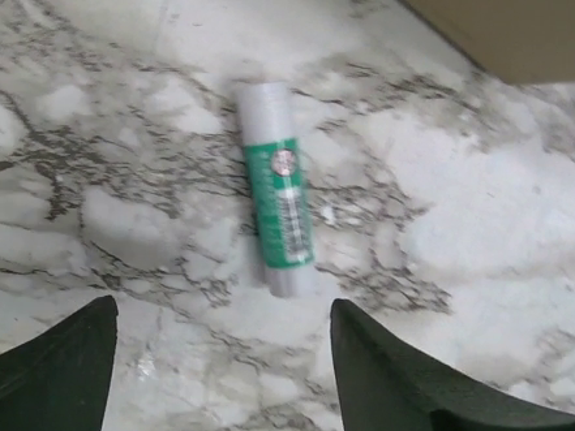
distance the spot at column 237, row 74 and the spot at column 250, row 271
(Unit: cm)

7.7

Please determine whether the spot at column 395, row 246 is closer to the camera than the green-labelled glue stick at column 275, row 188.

no

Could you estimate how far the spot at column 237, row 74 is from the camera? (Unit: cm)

19.5

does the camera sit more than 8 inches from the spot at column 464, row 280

yes

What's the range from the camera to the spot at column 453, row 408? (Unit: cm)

7.3

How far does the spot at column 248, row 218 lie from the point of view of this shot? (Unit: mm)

204

